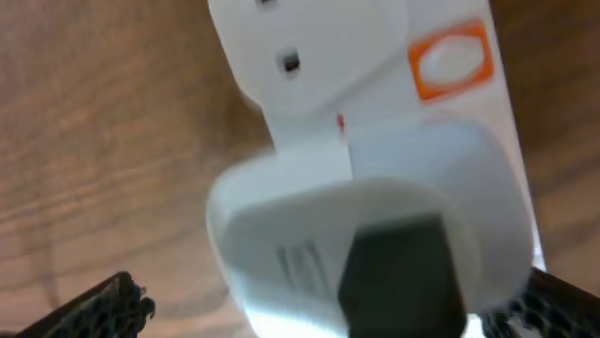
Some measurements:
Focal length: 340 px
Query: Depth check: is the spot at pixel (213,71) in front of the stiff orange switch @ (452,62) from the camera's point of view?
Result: No.
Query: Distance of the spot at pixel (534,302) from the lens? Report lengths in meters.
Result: 0.072 meters.
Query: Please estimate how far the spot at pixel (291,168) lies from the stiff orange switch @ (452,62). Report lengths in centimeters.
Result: 5.1 centimeters.
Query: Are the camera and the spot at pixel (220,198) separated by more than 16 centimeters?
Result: No.
